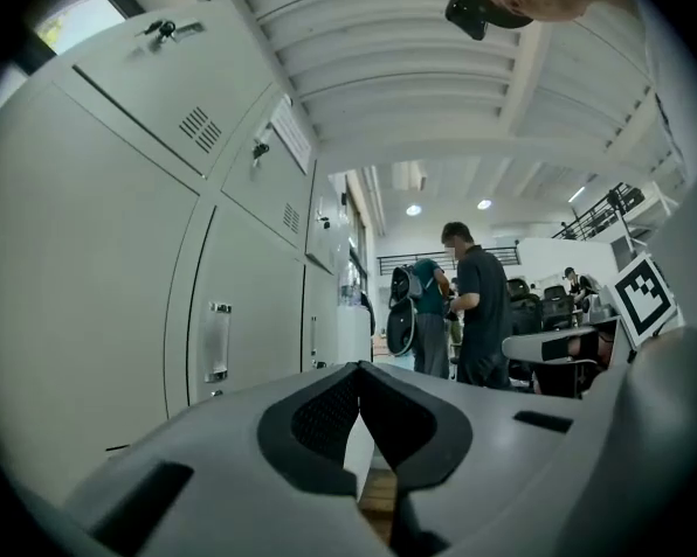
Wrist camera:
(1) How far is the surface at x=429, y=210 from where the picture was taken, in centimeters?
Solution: About 572.1 centimeters
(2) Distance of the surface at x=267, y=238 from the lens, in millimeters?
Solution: About 342 millimeters
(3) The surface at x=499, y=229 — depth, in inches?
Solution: About 204.5 inches
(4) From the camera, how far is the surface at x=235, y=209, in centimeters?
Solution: About 26.1 centimeters
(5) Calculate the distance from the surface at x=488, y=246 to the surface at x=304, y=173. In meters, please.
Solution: About 7.077 meters
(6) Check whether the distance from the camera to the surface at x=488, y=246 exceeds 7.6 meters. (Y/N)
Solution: N
